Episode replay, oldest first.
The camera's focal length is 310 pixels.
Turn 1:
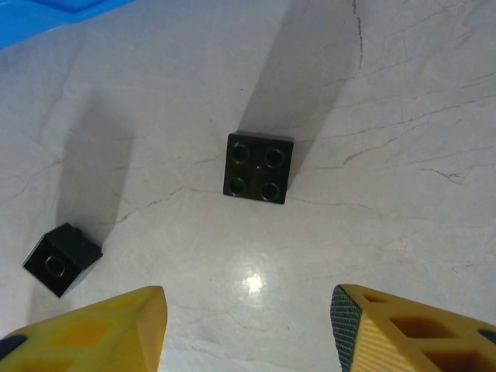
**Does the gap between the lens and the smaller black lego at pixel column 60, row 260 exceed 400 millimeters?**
No

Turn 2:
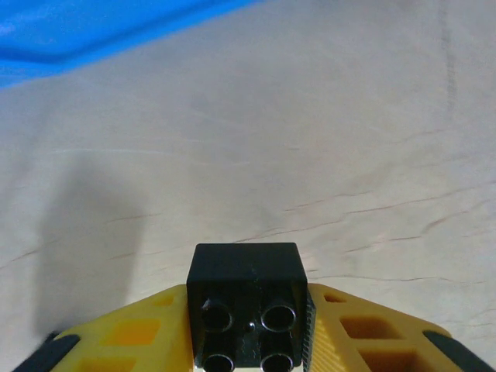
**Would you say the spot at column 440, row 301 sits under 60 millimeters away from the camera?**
No

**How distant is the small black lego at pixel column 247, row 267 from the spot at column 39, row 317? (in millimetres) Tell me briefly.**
Just about 125 millimeters.

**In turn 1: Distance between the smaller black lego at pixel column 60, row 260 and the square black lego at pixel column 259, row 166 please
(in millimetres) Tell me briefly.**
~134 millimeters

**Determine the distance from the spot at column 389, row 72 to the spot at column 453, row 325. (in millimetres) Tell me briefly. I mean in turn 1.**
I'd say 118 millimeters.

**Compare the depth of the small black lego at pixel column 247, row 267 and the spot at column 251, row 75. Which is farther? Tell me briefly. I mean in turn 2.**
the spot at column 251, row 75

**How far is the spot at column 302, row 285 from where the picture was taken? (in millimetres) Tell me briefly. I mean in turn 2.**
Estimated at 78 millimeters.

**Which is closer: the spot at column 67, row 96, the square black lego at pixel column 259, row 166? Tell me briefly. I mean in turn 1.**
That's the square black lego at pixel column 259, row 166.

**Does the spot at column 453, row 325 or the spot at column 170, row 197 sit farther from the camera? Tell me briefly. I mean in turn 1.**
The spot at column 170, row 197 is farther.

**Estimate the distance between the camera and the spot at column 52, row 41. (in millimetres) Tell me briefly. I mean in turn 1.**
169 millimeters from the camera.

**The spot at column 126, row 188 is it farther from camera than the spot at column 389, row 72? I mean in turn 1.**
Yes

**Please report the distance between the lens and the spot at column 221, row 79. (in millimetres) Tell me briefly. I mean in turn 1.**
Estimated at 159 millimeters.

